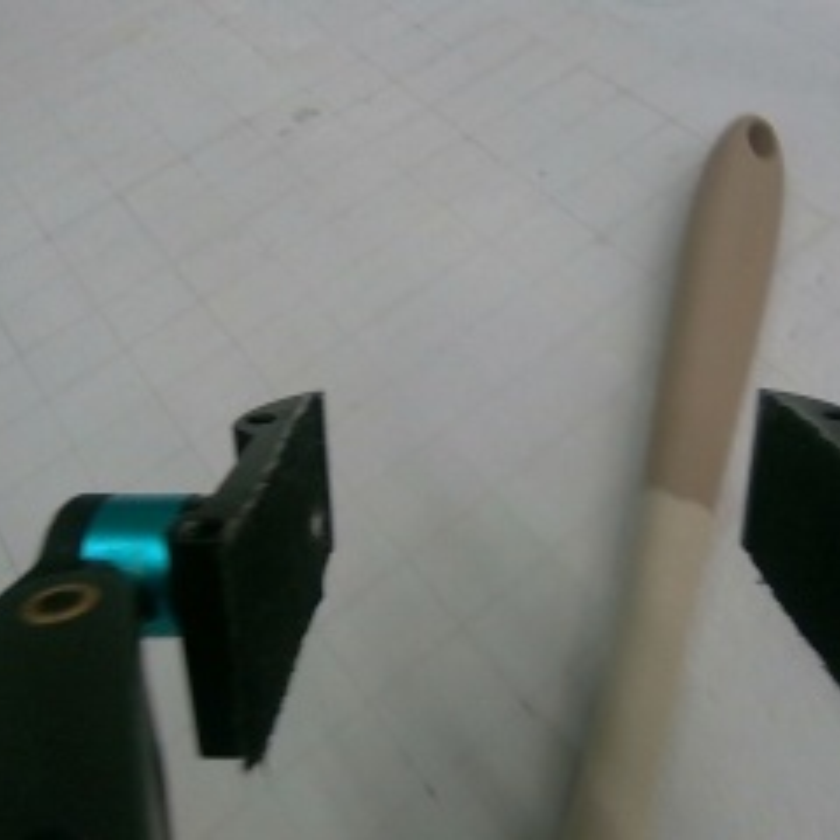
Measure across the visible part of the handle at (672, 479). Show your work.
Physical span: about 1.7 cm
Edge pixels: (645, 474), (720, 489)
Span in the image = sqrt((720 - 645)^2 + (489 - 474)^2) = 76 px
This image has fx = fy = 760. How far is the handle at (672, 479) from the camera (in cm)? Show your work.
Depth = focal length * physical span / span in the image = 760 * 1.7 / 76 = 17.0 cm
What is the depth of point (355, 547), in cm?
16.9
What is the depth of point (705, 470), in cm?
16.8
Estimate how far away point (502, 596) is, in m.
0.16
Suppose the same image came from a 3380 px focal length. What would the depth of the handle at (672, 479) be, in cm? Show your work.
Depth = focal length * physical span / span in the image = 3380 * 1.7 / 76 = 75.6 cm
